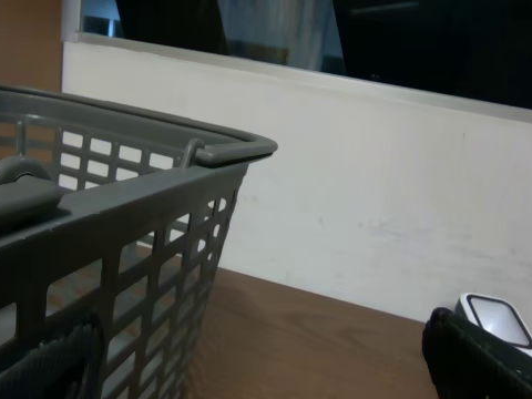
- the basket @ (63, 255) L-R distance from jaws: 0.047 metres to the left
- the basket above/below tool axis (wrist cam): 0.022 metres up
